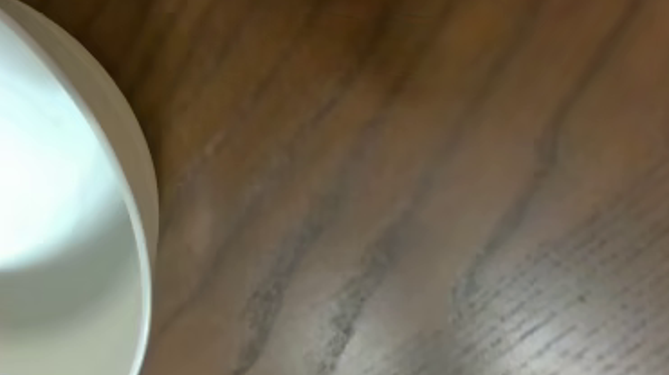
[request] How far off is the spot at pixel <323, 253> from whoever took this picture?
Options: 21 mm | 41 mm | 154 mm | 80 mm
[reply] 154 mm
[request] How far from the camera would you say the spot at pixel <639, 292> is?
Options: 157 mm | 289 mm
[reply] 157 mm
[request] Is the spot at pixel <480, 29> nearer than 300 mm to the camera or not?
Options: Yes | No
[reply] Yes
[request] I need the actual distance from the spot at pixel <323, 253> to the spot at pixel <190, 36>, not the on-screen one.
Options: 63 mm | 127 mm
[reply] 63 mm
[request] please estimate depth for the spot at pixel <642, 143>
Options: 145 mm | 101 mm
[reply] 145 mm
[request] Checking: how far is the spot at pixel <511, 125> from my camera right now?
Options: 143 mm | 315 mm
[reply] 143 mm
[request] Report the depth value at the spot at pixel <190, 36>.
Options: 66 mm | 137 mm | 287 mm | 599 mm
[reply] 137 mm
